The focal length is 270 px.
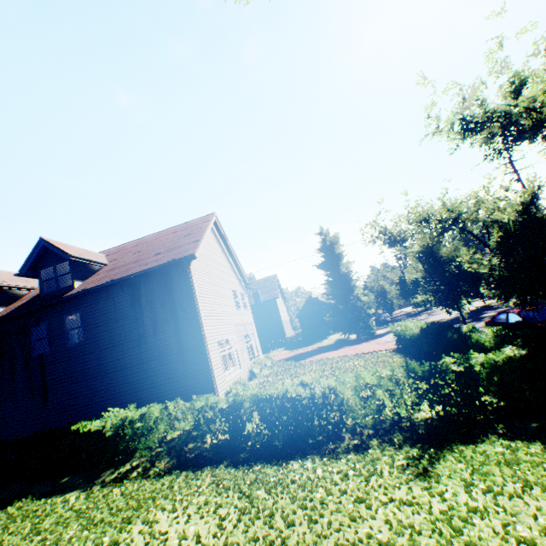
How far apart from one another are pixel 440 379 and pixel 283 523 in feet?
17.4

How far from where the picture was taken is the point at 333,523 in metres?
4.40

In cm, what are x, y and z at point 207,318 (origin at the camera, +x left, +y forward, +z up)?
(321, 1342, -224)

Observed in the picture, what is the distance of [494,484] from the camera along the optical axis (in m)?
4.66

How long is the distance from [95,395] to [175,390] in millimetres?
4105

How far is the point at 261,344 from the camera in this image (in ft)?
131

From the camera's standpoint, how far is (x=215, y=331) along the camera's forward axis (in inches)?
547

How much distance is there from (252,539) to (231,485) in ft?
6.17

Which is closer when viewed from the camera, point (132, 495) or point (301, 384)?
point (132, 495)

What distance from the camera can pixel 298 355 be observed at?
27.2 m

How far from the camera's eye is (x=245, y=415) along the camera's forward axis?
8.72 metres

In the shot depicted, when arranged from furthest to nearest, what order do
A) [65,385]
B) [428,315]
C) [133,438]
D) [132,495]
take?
[428,315], [65,385], [133,438], [132,495]

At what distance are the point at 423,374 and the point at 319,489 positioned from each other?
4.12 meters

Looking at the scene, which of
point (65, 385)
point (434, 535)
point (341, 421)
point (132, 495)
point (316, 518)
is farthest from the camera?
point (65, 385)

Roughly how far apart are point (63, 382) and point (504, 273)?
20027 mm

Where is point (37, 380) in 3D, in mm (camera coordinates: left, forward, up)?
(11786, 13641, -5350)

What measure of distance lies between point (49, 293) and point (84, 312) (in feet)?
8.76

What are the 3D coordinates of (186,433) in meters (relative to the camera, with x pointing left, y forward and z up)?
(2.63, 8.30, -4.89)

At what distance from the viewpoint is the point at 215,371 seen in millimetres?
12430

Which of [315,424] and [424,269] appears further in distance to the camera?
[424,269]

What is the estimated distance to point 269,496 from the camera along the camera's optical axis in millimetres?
5402

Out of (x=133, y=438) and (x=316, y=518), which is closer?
(x=316, y=518)

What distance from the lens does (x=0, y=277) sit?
51.9ft
